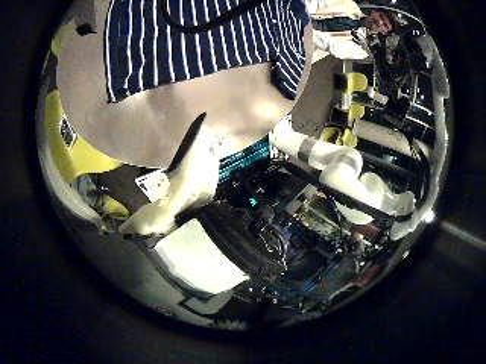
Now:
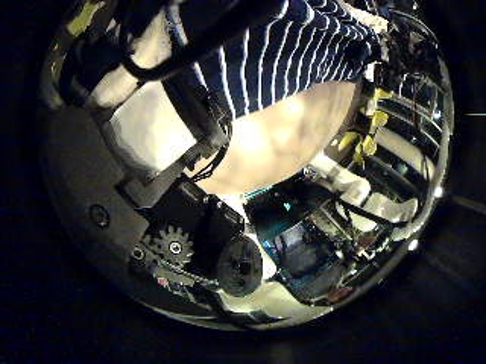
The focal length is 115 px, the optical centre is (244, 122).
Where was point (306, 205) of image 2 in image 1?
[277, 196]
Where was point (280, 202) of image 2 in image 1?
[243, 198]
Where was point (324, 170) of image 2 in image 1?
[292, 146]
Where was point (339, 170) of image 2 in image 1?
[313, 142]
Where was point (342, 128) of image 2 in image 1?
[318, 124]
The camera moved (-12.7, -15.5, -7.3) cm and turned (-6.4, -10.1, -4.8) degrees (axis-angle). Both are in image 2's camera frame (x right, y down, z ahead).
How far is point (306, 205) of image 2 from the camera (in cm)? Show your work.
Same point in image 1: (277, 196)
Lens distortion: too large to triangulate
Estimated depth ≈ 40.4 cm
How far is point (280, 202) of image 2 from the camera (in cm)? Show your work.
Same point in image 1: (243, 198)
Lens distortion: too large to triangulate
Estimated depth ≈ 46.6 cm
